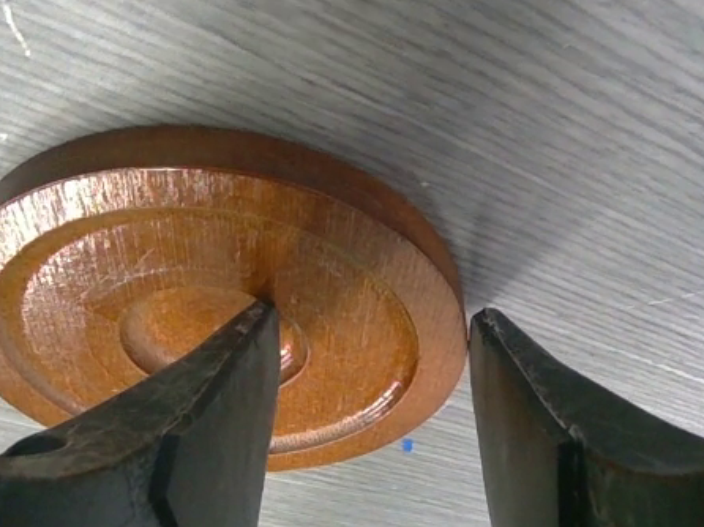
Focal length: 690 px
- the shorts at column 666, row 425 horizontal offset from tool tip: Not found
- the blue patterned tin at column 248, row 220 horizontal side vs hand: Not in frame
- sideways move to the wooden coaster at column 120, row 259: 5 centimetres to the left
